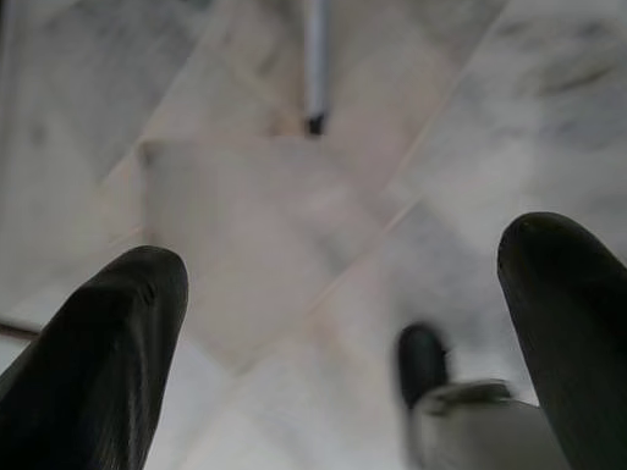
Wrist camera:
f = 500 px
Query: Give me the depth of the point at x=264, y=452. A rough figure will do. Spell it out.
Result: Sixty-five centimetres
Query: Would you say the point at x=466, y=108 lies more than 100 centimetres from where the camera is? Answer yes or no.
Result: No
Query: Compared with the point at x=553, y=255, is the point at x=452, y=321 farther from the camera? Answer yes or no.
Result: Yes
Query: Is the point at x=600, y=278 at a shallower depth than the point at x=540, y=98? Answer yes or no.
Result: Yes
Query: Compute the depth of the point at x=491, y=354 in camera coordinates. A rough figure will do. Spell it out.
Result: Sixty-two centimetres
